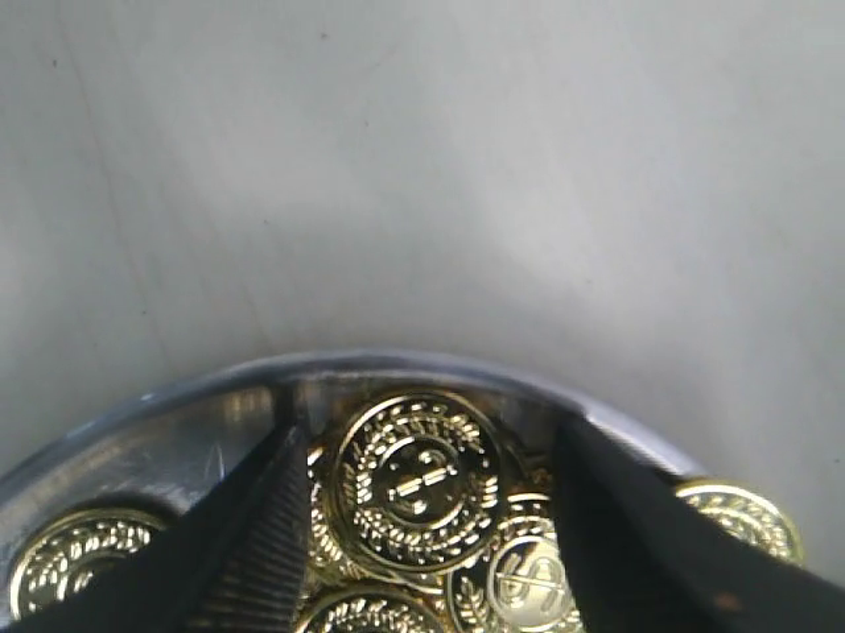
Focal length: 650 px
Q1. How far do the fingertips need to slide left or right to match up with the gold coin at x=86, y=541?
A1. 6.3 cm to the left

Q2. How far is the gold coin at x=86, y=541 from me, looking through this camera?
A2. around 12.0 cm

Q3. Do the fingers need to come up or go down in the wrist cam's view to aim at the gold coin at x=86, y=541?
A3. down

